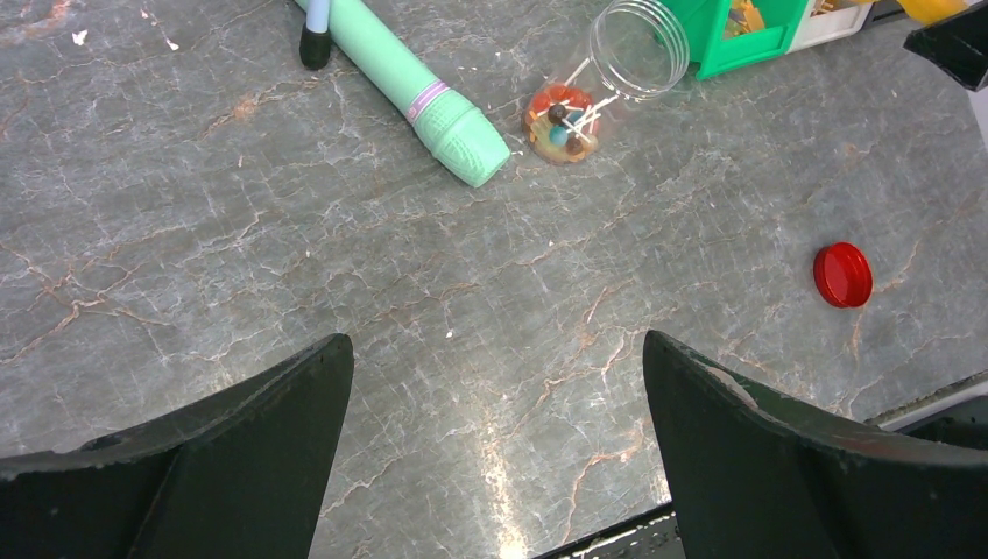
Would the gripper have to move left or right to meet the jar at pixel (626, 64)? Easy: right.
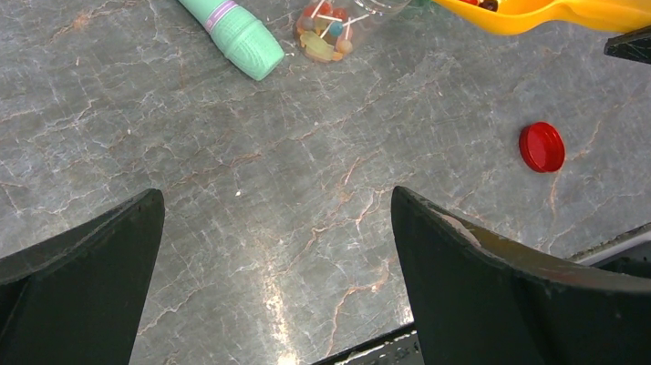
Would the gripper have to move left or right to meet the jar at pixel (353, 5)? Easy: right.
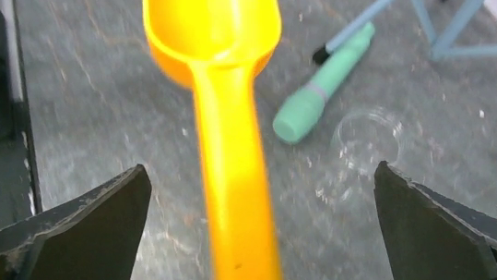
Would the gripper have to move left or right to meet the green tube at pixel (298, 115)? Easy: right.
